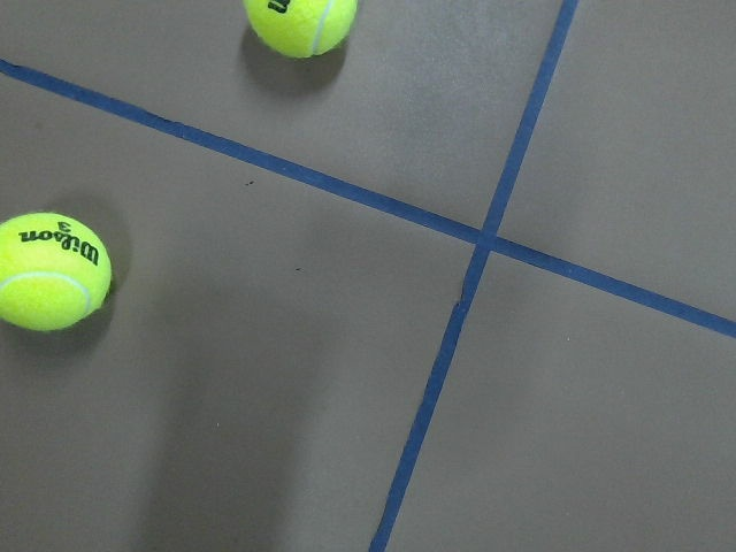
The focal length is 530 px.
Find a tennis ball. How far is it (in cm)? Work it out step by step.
Position in the image: (54, 261)
Opposite edges: (55, 214), (55, 329)
Size in the image = 329 - 214 = 115 px
True size ≈ 6.5 cm
Depth = focal length * true size / size in the image = 530 * 6.5 / 115 = 30.0 cm
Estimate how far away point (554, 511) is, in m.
0.344
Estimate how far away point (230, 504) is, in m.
0.341
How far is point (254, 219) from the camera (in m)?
0.350
